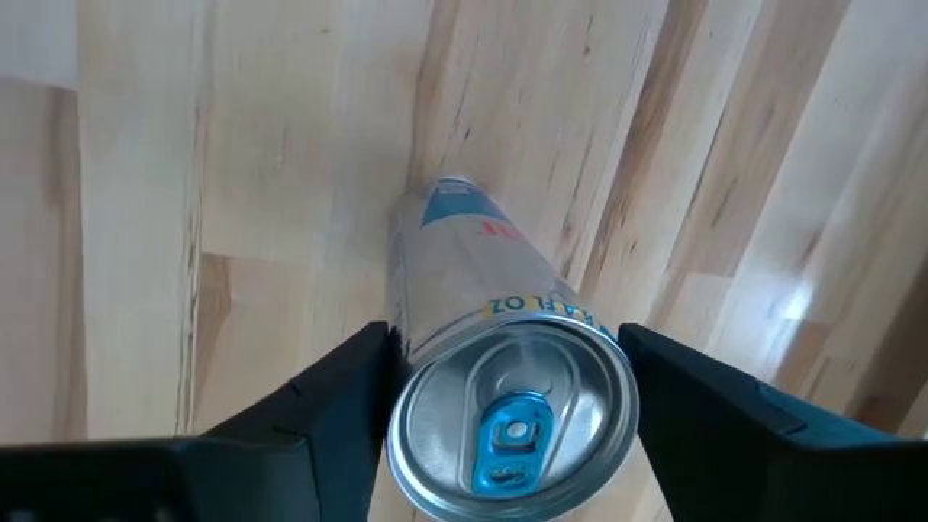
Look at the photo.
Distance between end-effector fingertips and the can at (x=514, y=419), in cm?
2.3 centimeters

